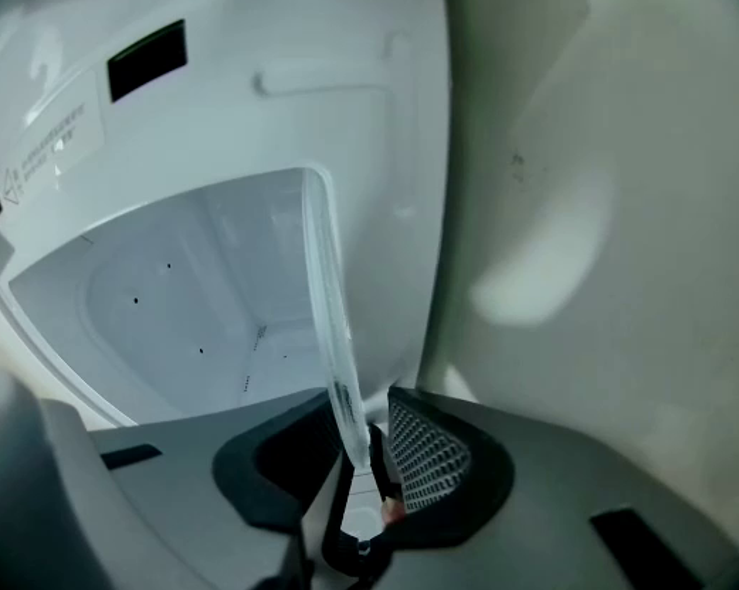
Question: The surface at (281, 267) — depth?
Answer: Approx. 338 millimeters.

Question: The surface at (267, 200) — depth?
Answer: Approx. 265 millimeters.

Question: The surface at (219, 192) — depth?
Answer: Approx. 237 millimeters.

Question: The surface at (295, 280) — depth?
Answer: Approx. 360 millimeters.

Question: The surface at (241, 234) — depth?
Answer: Approx. 286 millimeters.

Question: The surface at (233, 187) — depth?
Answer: Approx. 240 millimeters.

